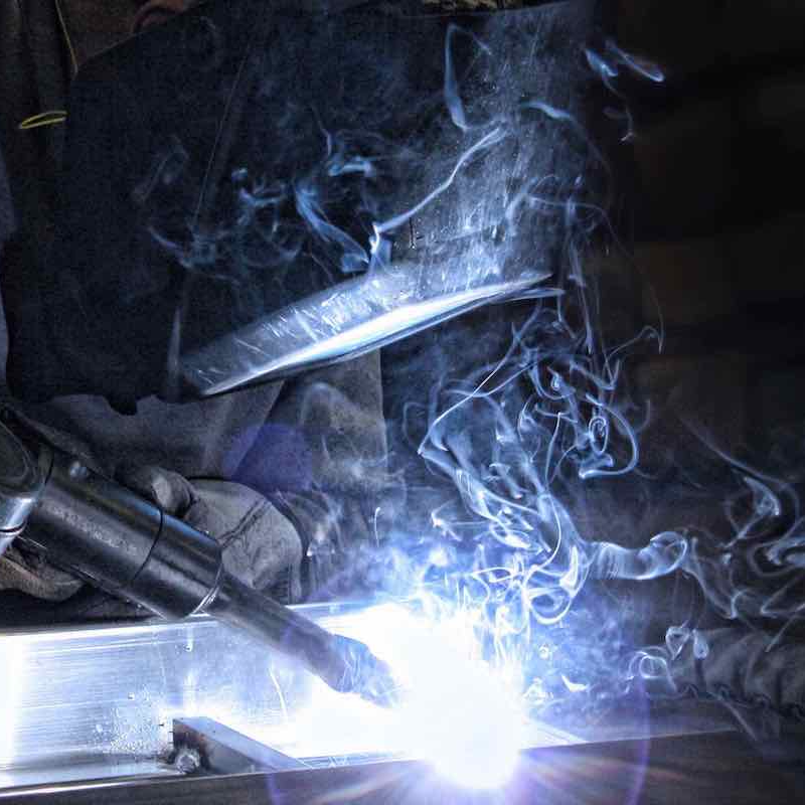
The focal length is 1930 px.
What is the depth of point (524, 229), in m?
0.86
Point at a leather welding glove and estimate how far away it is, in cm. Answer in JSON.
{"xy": [230, 525], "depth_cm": 115.8}
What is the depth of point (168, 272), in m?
0.94
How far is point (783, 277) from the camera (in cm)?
129.4
